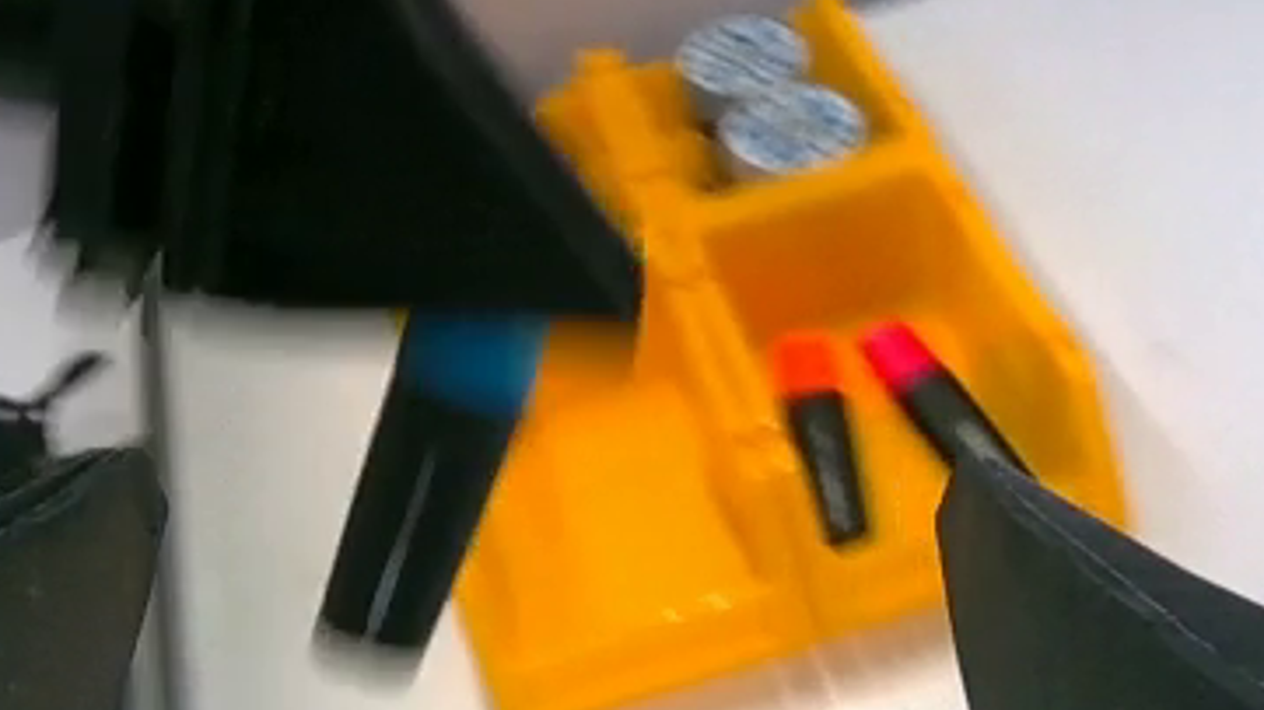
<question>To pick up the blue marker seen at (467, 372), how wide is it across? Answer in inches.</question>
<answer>1.0 in</answer>
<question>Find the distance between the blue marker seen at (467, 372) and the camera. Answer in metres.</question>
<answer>0.255 m</answer>
